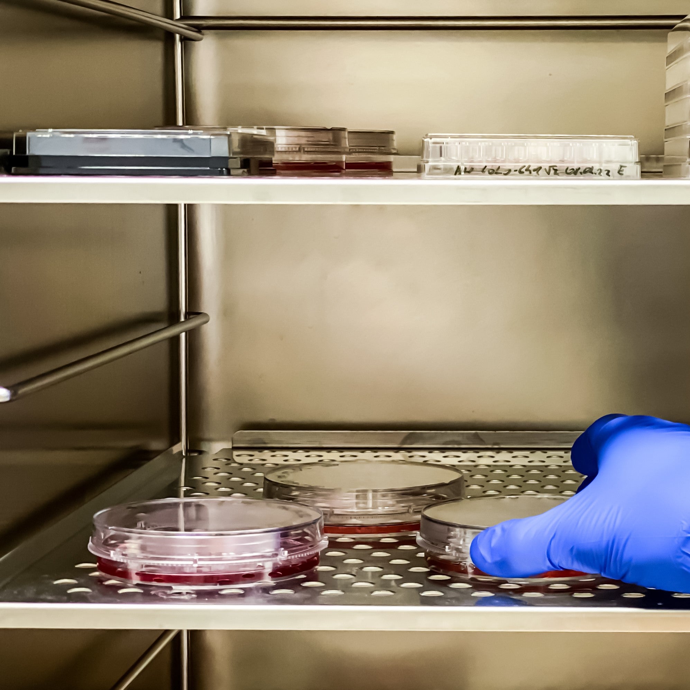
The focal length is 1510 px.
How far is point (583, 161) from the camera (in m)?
0.678
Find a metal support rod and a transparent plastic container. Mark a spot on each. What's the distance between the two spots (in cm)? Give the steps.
Metal support rod: at (437, 21), depth ≈ 90.0 cm
Transparent plastic container: at (206, 542), depth ≈ 65.1 cm
Offset in the image plane ≈ 30.0 cm
Depth offset = 90.0 − 65.1 = 24.9 cm
Straight-line distance = √(offset in the image plane² + depth offset²) = √(30.0² + 24.9²) = 39.0 cm
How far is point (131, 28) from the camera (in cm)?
85.1
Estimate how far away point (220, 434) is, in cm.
95.5
